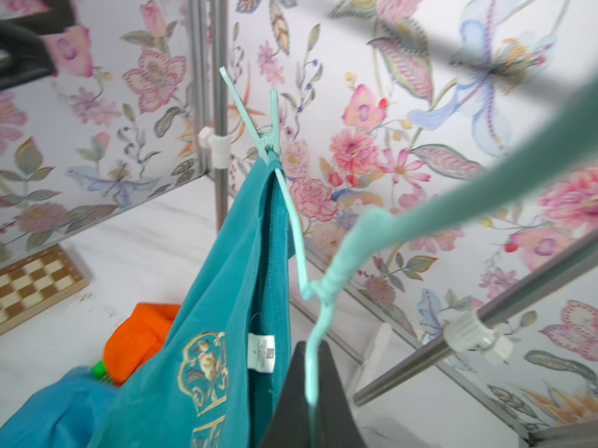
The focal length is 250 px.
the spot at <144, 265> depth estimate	65 cm
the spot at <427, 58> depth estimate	40 cm
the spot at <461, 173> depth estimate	45 cm
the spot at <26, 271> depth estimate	56 cm
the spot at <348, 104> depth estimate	52 cm
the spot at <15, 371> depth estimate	48 cm
